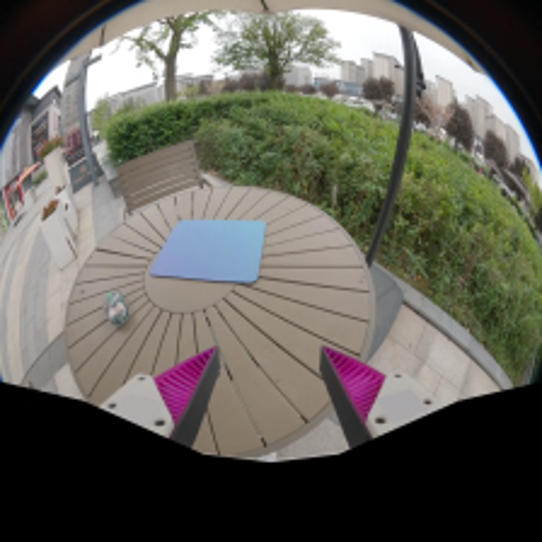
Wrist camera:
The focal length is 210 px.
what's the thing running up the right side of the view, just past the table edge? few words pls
a dark vertical pole
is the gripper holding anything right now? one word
No
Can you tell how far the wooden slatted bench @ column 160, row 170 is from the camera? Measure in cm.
97.1 cm
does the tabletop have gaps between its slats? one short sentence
Yes, there are dark gaps between the slats.
